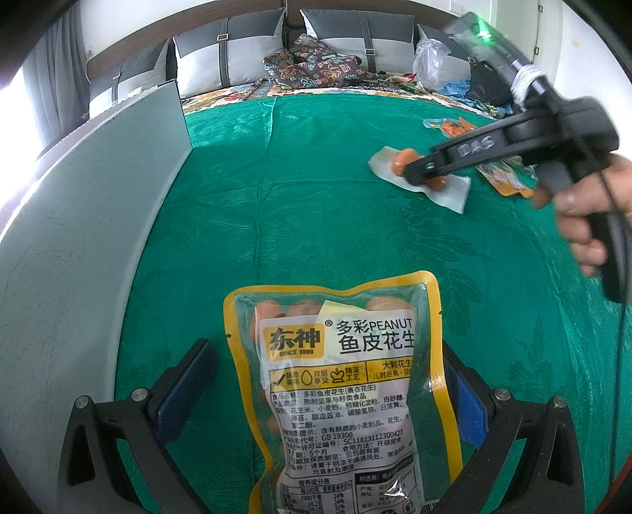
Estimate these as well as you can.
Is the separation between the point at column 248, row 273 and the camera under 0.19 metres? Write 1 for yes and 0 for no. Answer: 1
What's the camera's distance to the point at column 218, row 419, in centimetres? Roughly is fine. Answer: 10 centimetres
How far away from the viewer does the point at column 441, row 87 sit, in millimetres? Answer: 892 millimetres
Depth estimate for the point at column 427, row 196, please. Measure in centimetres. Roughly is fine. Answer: 20 centimetres
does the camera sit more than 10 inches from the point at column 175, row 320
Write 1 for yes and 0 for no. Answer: 0
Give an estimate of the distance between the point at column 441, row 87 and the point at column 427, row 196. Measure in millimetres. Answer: 1251 millimetres
